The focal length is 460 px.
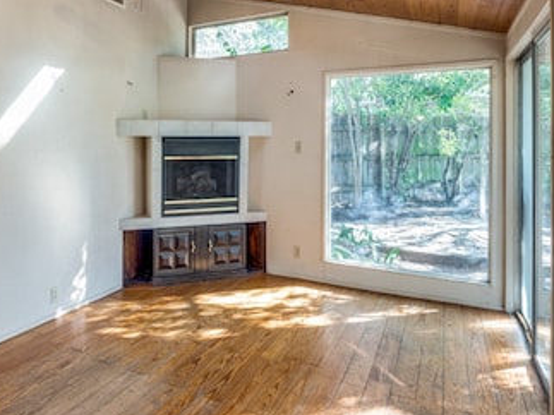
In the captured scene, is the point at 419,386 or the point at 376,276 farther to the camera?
the point at 376,276

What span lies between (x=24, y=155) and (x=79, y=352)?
4.87 ft

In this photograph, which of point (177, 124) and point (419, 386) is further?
point (177, 124)

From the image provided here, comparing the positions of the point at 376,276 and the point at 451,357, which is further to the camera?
the point at 376,276

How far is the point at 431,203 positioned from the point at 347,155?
2.92ft

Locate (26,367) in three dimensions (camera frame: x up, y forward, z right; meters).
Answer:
(-1.02, 2.89, -1.62)

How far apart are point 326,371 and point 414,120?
98.8 inches

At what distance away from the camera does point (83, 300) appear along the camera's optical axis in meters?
4.00

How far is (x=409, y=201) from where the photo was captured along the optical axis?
4.65 metres

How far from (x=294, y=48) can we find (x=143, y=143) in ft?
6.24

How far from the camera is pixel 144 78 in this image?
4.64m

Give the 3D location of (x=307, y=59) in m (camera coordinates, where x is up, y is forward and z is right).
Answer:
(1.57, 4.75, 0.30)

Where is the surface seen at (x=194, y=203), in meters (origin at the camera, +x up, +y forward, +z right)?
(0.06, 4.84, -0.90)

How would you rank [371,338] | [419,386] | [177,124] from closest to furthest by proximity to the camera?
[419,386], [371,338], [177,124]

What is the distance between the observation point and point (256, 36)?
5.01 metres

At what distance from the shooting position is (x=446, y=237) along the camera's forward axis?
4594 mm

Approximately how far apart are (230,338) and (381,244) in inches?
77.8

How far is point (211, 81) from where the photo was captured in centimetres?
497

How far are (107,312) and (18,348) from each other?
0.84 meters

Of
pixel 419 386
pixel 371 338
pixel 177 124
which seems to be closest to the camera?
pixel 419 386

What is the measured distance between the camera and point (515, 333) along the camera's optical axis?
392 cm

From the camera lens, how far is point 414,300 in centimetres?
459

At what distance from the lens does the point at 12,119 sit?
3.07m
